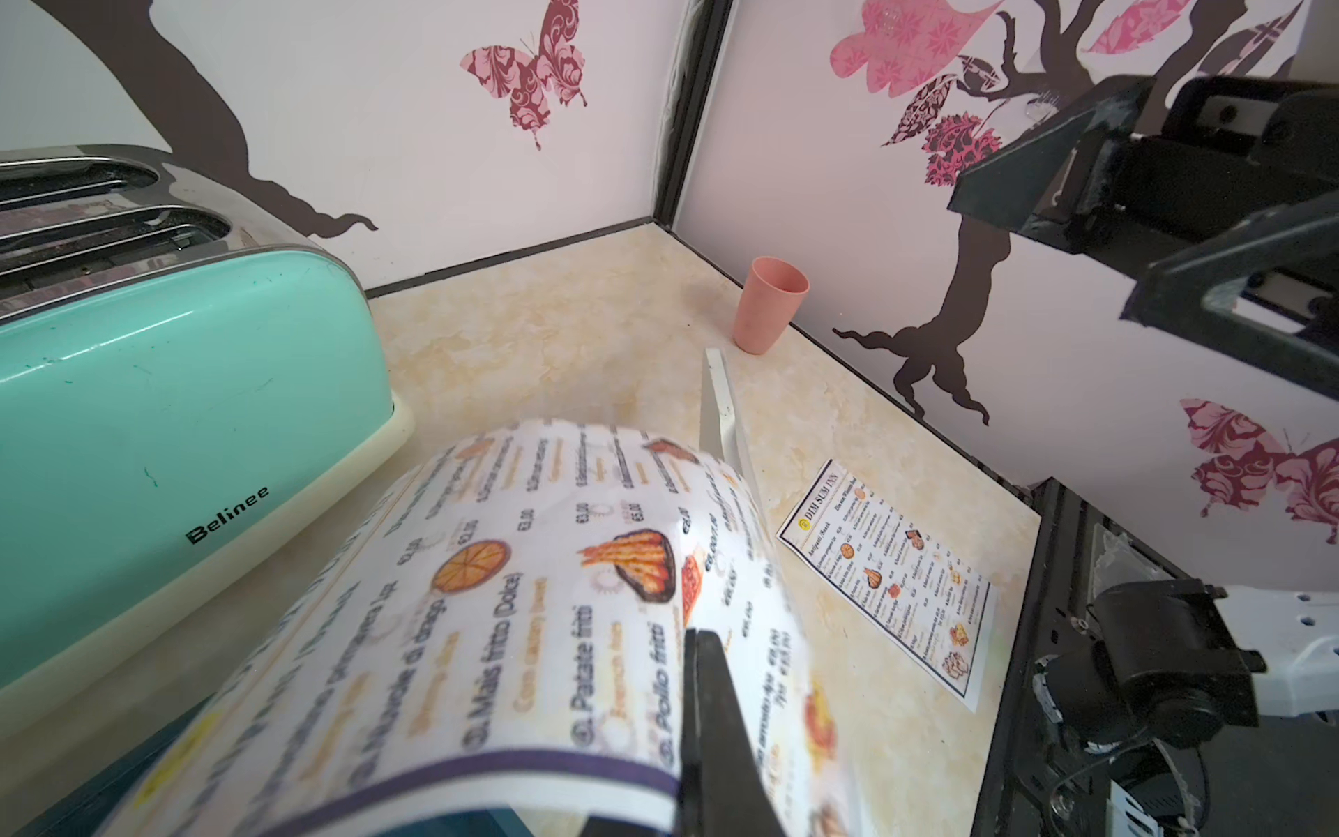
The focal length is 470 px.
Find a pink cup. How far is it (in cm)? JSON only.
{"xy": [755, 323], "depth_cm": 60.7}
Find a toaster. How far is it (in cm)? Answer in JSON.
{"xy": [202, 408], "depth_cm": 24.9}
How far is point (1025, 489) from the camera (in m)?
0.671
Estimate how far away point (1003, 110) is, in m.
0.532
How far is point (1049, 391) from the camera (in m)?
0.613
